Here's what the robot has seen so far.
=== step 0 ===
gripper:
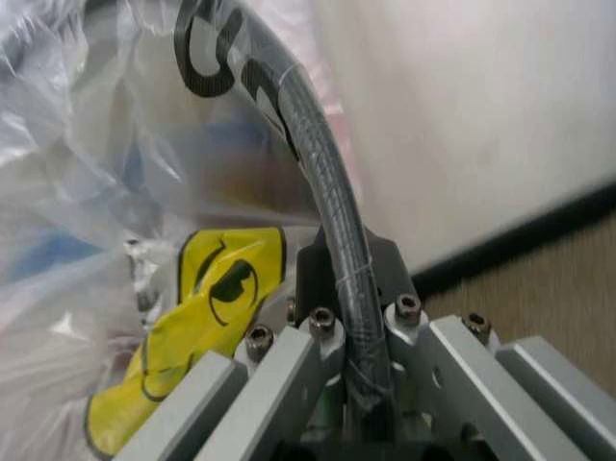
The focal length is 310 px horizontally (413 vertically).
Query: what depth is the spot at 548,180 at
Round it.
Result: Approx. 43 centimeters
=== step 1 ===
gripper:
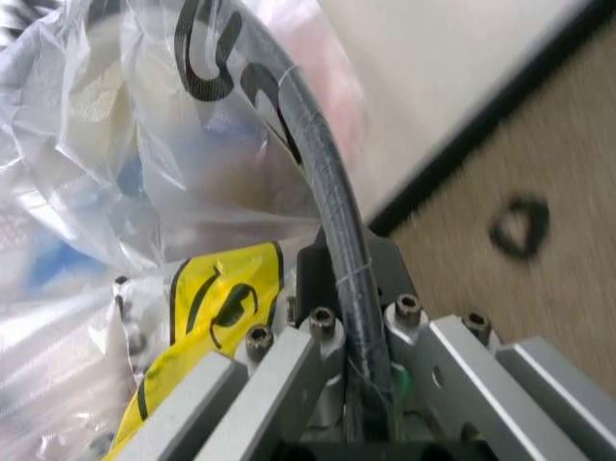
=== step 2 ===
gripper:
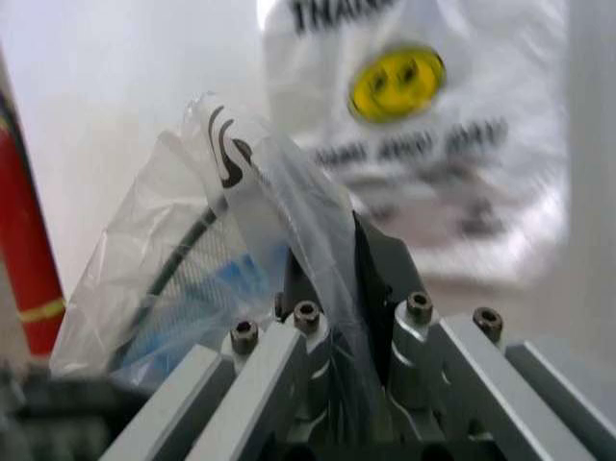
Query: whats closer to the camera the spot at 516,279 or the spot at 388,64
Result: The spot at 516,279
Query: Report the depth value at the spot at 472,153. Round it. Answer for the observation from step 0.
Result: Approx. 40 centimeters
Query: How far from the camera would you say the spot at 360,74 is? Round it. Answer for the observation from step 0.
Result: Approx. 35 centimeters
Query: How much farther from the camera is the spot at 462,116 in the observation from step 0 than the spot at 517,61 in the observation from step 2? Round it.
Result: 8 centimeters
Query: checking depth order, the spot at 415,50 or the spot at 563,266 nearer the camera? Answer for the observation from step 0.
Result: The spot at 415,50
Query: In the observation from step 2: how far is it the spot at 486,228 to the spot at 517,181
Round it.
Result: Approx. 5 centimeters
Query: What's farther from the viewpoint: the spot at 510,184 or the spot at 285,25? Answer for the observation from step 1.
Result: The spot at 510,184
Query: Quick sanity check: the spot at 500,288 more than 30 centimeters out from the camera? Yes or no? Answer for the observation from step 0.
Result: Yes
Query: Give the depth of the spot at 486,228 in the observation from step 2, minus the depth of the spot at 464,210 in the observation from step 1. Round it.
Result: -9 centimeters
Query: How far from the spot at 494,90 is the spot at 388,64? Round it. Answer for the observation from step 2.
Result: Approx. 12 centimeters
